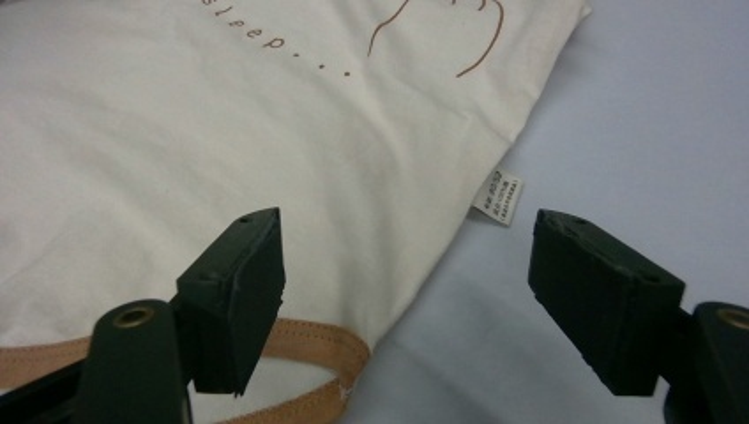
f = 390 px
the small white label depth estimate: 5 inches
